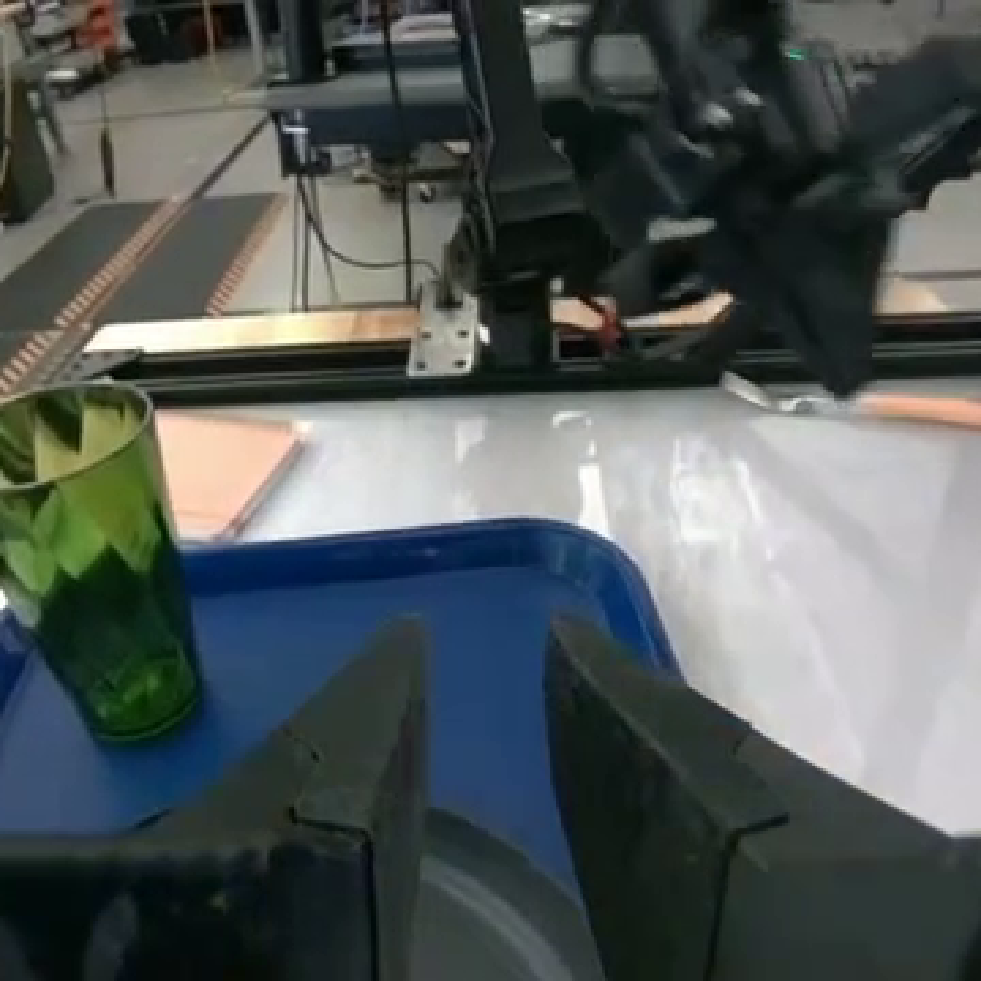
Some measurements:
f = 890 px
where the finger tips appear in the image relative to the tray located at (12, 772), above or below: above
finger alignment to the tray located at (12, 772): 19.7 cm left; 20.8 cm down
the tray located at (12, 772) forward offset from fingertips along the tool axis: 25.0 cm
